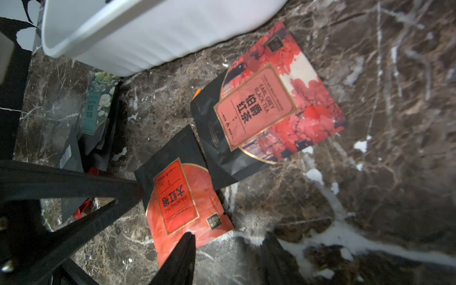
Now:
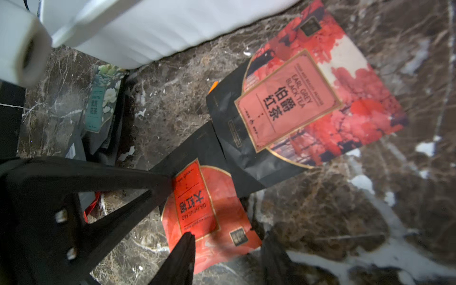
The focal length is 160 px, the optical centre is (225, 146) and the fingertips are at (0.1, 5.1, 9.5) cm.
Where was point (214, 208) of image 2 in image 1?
[194, 199]
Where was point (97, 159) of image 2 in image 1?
[93, 159]
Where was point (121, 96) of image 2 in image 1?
[116, 101]
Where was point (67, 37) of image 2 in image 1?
[67, 50]
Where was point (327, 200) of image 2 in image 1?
[287, 191]
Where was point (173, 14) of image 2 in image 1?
[159, 31]
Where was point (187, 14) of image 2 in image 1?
[171, 32]
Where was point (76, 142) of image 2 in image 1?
[72, 144]
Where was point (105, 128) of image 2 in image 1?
[100, 131]
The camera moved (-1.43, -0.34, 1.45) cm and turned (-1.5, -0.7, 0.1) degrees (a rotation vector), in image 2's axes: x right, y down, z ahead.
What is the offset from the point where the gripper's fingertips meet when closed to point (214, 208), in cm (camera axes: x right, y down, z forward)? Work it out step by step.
In image 1: (194, 199)
Lens distortion: small
Corrected for the turn = (194, 199) rotated by (1.5, 0.7, -0.1) degrees = (196, 194)
Disparity in x = 196 − 214 = -18 px
Pixels from centre = 196 − 225 = -29 px
Depth = (focal length × move right − pixels from centre × move ahead) ÷ disparity = (160 × (-1.43) − (-29) × 1.45) ÷ (-18) = (-228.8 − (-42.05)) ÷ (-18) = -186.75 ÷ (-18) = 10.4 cm
Right of the camera ≈ -0.7 cm
Down from the camera ≈ 3.7 cm
From the fingertips = (right, down, depth) − fingertips = (-0.7, 3.7, 10.4) − (0.1, 5.1, 9.5) = (-0.8, -1.4, 0.9) cm
If I closed now, would that point be between the fingertips? maybe
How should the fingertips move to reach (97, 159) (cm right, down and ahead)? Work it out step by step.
In image 1: (93, 159)
Lens distortion: small
Corrected for the turn = (93, 159) rotated by (1.5, 0.7, -0.1) degrees = (97, 155)
Disparity in y = 155 − 159 = -4 px, too small to triangulate
Depth ≈ 17.1 cm
Right of the camera = (x − centre x) × depth ÷ focal length = (97 − 225) × 17.1 ÷ 160 = -13.7 cm
Down from the camera = (y − centre y) × depth ÷ focal length = (159 − 146) × 17.1 ÷ 160 = 1.4 cm
From the fingertips = (right, down, depth) − fingertips = (-13.7, 1.4, 17.1) − (0.1, 5.1, 9.5) = (-13.8, -3.7, 7.6) cm
If I closed now, would that point be between the fingertips? no
